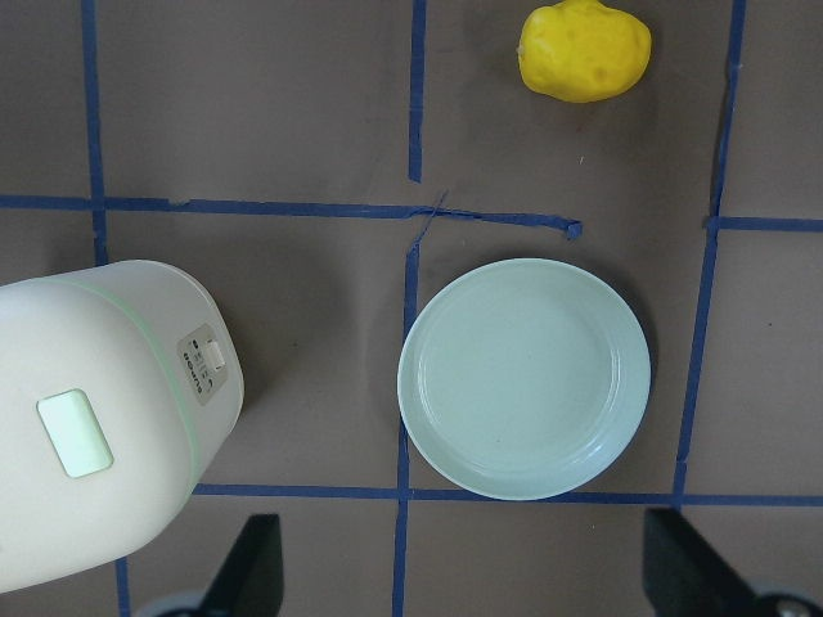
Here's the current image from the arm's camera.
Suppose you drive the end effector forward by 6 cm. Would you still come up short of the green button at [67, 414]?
yes

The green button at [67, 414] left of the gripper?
yes

